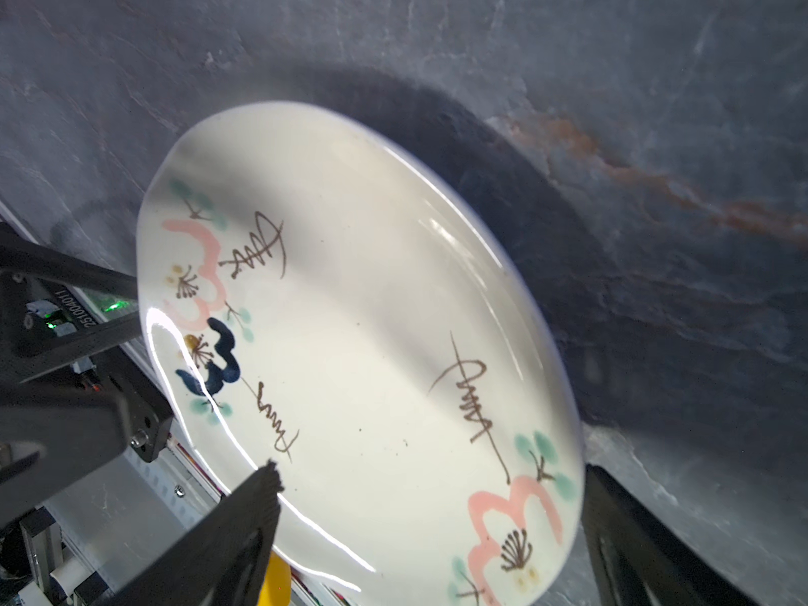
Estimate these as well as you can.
I need to center on the plate at x=350, y=342. Shift left or right? Looks like left.
Tell me whether the jaws would still fall short of the plate at x=350, y=342 once pushed 70 mm along their axis. (Y/N) N
